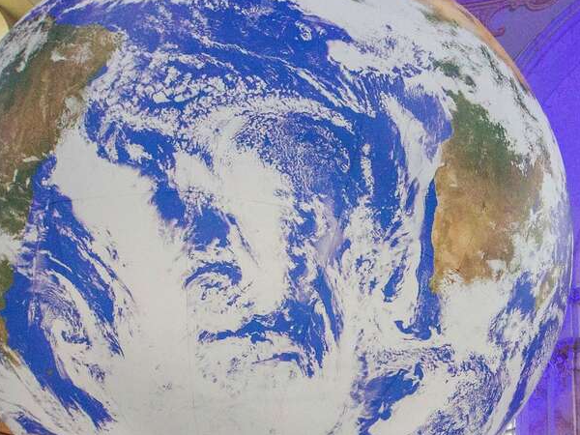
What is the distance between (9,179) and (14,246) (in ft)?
0.87

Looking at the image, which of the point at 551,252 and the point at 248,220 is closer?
the point at 248,220

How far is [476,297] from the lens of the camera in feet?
11.3

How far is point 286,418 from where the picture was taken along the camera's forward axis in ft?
10.9

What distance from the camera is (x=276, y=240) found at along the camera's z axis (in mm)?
3221

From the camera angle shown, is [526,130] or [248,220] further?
[526,130]

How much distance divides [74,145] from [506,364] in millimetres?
1943

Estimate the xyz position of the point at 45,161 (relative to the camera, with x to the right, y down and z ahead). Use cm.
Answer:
(-89, -19, 362)

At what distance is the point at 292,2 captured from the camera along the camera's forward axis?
3.80 metres

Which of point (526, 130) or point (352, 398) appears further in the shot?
point (526, 130)

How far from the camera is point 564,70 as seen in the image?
1932 cm

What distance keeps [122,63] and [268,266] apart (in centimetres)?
106

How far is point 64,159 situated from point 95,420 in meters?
1.01

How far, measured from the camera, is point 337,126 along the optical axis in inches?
133

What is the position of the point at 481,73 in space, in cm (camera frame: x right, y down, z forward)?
(88, -64, 393)

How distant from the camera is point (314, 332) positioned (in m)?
3.25

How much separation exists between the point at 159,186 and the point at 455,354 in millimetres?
1299

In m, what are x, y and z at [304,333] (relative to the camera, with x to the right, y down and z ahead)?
(0.07, 0.43, 3.24)

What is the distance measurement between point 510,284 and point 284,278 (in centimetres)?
100

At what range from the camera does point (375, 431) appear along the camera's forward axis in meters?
3.44

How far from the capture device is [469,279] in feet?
11.3
